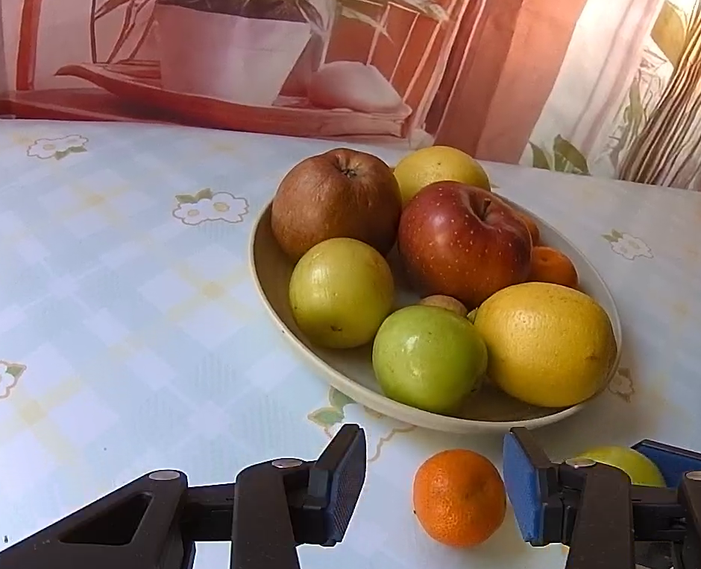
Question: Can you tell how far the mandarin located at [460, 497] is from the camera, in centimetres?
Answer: 17.1 centimetres.

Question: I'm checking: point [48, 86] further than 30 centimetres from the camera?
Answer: Yes.

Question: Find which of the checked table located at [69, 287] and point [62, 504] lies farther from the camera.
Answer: The checked table located at [69, 287].

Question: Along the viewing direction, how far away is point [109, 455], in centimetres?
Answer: 18.8 centimetres.

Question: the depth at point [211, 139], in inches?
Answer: 15.1 inches.

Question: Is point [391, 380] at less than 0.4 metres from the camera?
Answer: Yes.

